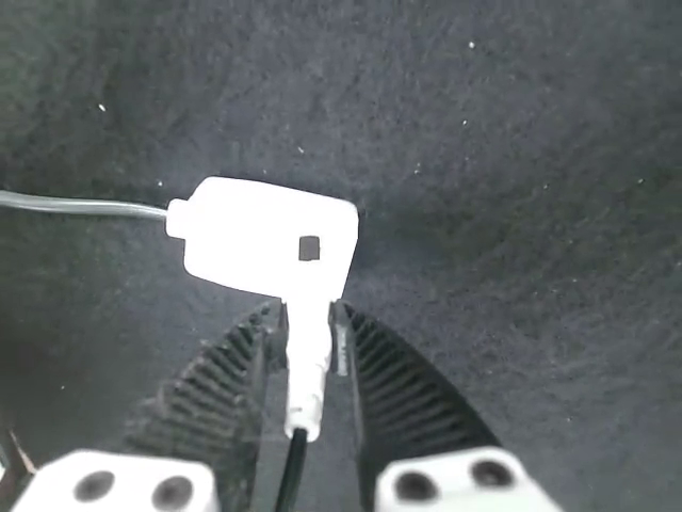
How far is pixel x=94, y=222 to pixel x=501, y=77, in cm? 13.2 centimeters
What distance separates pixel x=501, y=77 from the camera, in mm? 130 millimeters
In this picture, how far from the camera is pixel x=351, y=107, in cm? 13.6 centimeters
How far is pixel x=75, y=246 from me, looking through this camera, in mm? 164 millimeters
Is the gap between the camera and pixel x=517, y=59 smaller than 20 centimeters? yes
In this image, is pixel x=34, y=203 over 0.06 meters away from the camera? yes
